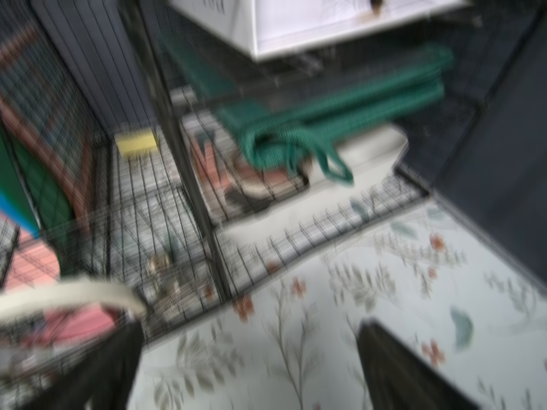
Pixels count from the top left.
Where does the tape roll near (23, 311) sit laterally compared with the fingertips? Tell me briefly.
Looks like 9.8 centimeters to the left.
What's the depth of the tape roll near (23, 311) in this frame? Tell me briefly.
Roughly 9.8 centimeters from the viewpoint.
